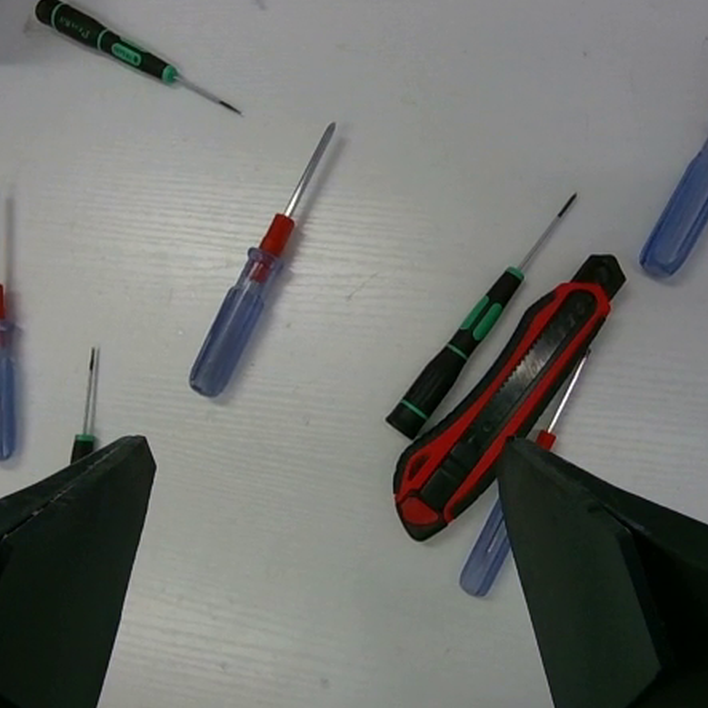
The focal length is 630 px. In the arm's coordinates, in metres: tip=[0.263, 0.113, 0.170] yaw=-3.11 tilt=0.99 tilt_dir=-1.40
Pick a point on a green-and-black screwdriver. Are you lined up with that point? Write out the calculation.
Green-and-black screwdriver: at (462, 347)
Where the gripper would land if it went straight down: (397, 444)
Error right in the image ≈ 0.032 m
Error up in the image ≈ 0.046 m
Image right, in the arm's axes = (cos(yaw), sin(yaw)) = (cos(-3.11), sin(-3.11)) = (-1.000, -0.032)
Image up, in the arm's axes = (-sin(yaw), cos(yaw)) = (0.032, -1.000)
Move = error right × image right + error up × image up = 0.032 × (-1.000, -0.032) + 0.046 × (0.032, -1.000) = (-0.031, -0.047) m
New position = tip + move = (0.263, 0.113) + (-0.031, -0.047) = (0.232, 0.066) m
Distance to move = √((-0.031)² + (-0.047)²) = 0.056 m
Lined up (within 0.02 m)? 0.056 ≥ 0.02, so no
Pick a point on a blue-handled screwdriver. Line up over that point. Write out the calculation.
Blue-handled screwdriver: at (488, 545)
Where the gripper would land if it went straight down: (397, 444)
Error right in the image ≈ 0.042 m
Error up in the image ≈ -0.046 m
Image right, in the arm's axes = (cos(yaw), sin(yaw)) = (cos(-3.11), sin(-3.11)) = (-1.000, -0.032)
Image up, in the arm's axes = (-sin(yaw), cos(yaw)) = (0.032, -1.000)
Move = error right × image right + error up × image up = 0.042 × (-1.000, -0.032) + (-0.046) × (0.032, -1.000) = (-0.043, 0.045) m
New position = tip + move = (0.263, 0.113) + (-0.043, 0.045) = (0.220, 0.158) m
Distance to move = √((-0.043)² + 0.045²) = 0.062 m
Lined up before moving (within 0.02 m)? 0.062 ≥ 0.02, so no
